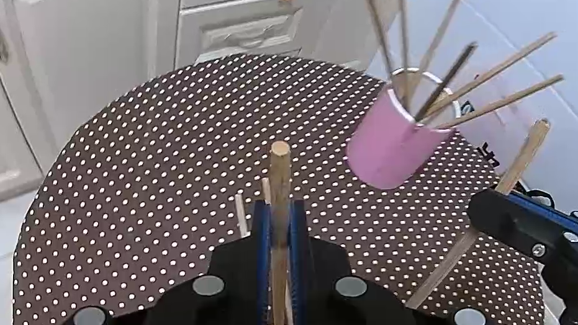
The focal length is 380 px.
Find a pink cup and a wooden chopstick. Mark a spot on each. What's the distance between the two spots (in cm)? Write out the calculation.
Pink cup: pixel (388, 146), depth ≈ 34.7 cm
Wooden chopstick: pixel (468, 88), depth ≈ 33.8 cm
Difference across the image ≈ 9.8 cm
Depth difference = 34.7 - 33.8 = 0.9 cm
Straight-line distance = sqrt(difference across the image^2 + depth difference^2) = sqrt(9.8^2 + 0.9^2) = 9.8 cm
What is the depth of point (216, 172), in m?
0.360
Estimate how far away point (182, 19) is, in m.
0.782
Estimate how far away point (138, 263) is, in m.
0.285
